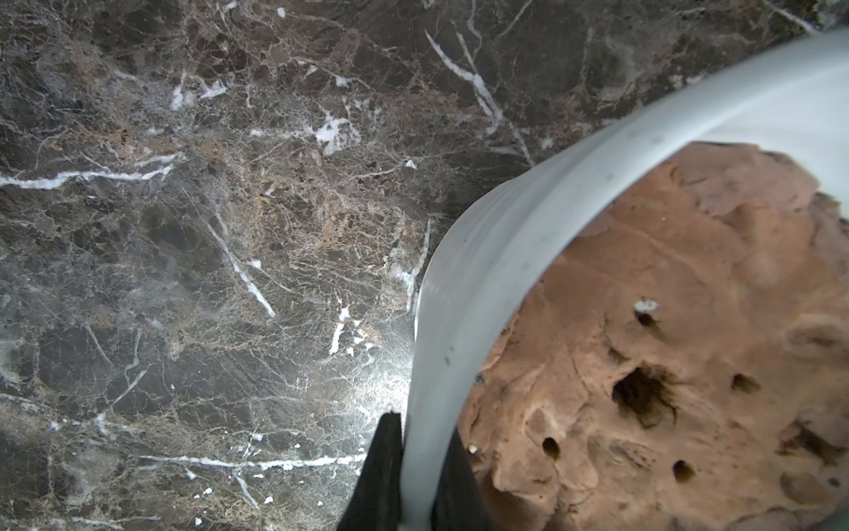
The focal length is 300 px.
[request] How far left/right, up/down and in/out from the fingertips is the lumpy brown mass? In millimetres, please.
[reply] right: 86 mm / down: 5 mm / forward: 1 mm
